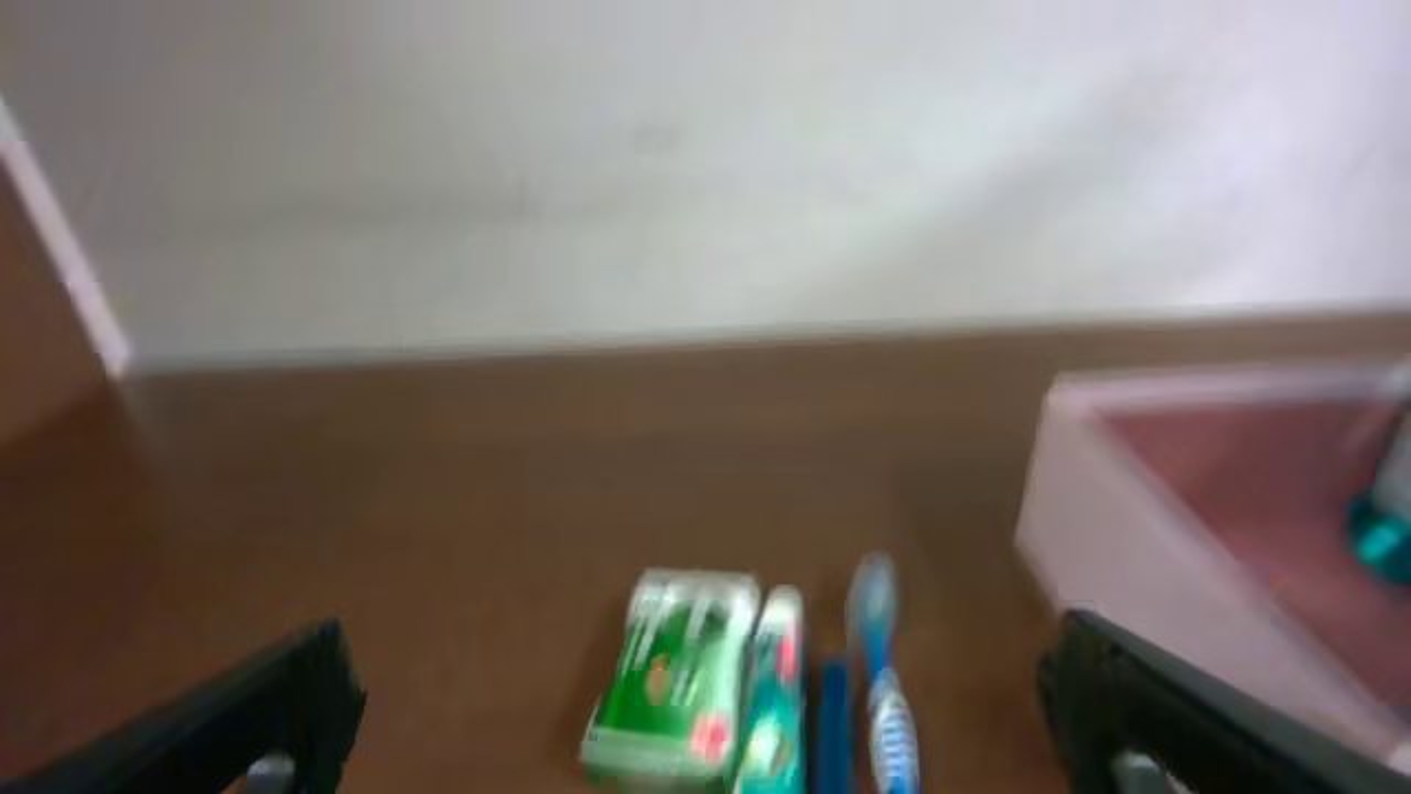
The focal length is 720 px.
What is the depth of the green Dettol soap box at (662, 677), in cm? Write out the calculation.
Physical size ≈ 5.0 cm
Opposite edges: (615, 671), (740, 688)
Apparent size = sqrt((740 - 615)^2 + (688 - 671)^2) = 126 px
Distance = focal length * physical size / apparent size = 720 * 5.0 / 126 = 28.6 cm
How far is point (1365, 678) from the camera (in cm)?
29.8
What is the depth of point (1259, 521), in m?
0.386
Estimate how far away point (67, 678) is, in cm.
33.9
